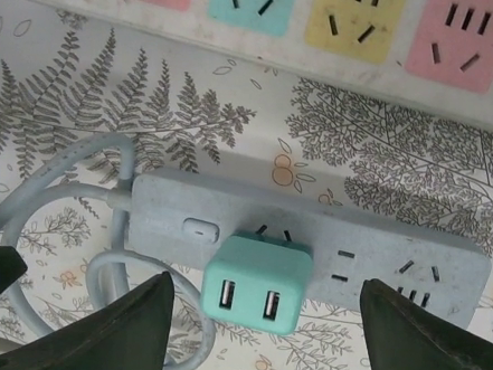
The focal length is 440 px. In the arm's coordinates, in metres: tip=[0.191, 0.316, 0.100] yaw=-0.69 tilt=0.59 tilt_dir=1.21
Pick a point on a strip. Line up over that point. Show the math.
Strip: at (359, 255)
Going straight down, the gripper lands at: (284, 253)
Offset right in the picture ≈ 0.030 m
Offset up in the picture ≈ -0.010 m
Picture right, in the arm's axes = (cos(yaw), sin(yaw)) = (cos(-0.69), sin(-0.69)) = (0.771, -0.637)
Picture up, in the arm's axes = (-sin(yaw), cos(yaw)) = (0.637, 0.771)
Move = offset right * picture right + offset up * picture up = 0.030 * (0.771, -0.637) + (-0.010) * (0.637, 0.771) = (0.017, -0.027) m
New position = tip + move = (0.191, 0.316) + (0.017, -0.027) = (0.208, 0.289) m
Length of the move = sqrt(0.017^2 + (-0.027)^2) = 0.032 m
Already lined up (within 0.02 m)? 0.032 >= 0.02, so no
